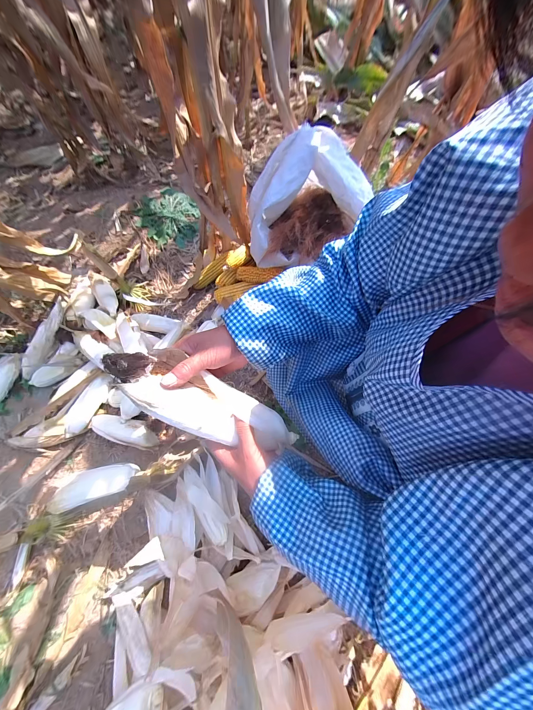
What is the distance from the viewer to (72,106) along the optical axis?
93.2 cm

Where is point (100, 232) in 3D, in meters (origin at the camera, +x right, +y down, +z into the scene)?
(-0.683, -0.504, 1.002)

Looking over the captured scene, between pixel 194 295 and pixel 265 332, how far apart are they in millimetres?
719

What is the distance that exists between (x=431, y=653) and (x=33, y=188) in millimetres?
1840

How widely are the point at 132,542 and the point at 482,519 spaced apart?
799 mm

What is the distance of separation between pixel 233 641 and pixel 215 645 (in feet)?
0.284

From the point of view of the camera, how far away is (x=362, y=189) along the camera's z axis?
0.555 metres

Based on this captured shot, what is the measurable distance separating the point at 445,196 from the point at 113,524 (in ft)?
3.088

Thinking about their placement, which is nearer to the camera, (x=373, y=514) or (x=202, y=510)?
(x=373, y=514)

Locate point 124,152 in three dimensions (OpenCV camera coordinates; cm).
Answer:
(-68.2, -96.9, 116.5)

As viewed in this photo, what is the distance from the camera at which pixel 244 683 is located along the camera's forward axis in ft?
1.009

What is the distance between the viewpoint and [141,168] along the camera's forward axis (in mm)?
1147

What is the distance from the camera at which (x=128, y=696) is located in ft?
1.410

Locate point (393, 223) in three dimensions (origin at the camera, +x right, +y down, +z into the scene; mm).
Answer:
(119, -123, 227)

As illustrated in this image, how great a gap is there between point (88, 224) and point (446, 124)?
1314 mm

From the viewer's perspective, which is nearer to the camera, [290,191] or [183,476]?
[290,191]

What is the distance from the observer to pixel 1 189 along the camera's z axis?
113.6 centimetres

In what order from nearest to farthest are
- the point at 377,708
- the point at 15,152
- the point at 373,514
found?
the point at 373,514 → the point at 377,708 → the point at 15,152

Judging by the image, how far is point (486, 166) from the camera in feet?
0.484

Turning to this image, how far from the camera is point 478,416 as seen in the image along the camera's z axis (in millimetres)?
170

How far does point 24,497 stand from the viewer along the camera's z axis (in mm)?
662

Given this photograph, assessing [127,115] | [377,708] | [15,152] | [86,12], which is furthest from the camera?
[15,152]

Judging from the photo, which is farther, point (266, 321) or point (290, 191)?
point (290, 191)
